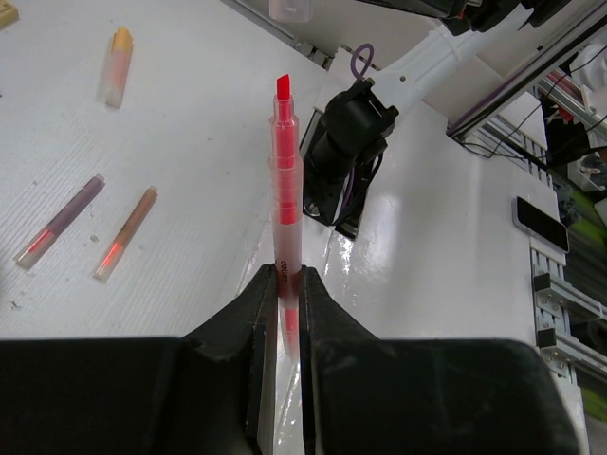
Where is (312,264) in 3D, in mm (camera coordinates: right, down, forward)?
(8, 42, 484)

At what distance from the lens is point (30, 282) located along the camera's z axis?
1.114 feet

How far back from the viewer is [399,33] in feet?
2.168

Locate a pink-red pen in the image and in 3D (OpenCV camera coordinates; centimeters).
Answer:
(285, 171), at (-0.6, -1.7, 10.1)

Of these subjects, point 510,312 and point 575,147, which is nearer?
point 510,312

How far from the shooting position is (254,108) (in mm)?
552

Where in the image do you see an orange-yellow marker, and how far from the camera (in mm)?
[117,63], 470 mm

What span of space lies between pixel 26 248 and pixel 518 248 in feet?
2.495

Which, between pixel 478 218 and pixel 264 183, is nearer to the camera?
pixel 264 183

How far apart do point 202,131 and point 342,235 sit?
0.781ft

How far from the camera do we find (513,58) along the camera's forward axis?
0.641 m

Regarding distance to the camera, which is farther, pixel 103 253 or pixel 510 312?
pixel 510 312

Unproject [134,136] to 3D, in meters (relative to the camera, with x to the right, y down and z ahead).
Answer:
(-0.208, -0.117, 0.447)

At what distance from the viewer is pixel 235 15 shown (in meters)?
0.619

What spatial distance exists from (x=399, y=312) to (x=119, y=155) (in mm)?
410

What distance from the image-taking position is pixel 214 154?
487 mm

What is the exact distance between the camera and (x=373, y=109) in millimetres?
440

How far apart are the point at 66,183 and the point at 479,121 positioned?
2.299 feet

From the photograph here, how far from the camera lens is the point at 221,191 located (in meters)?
0.469
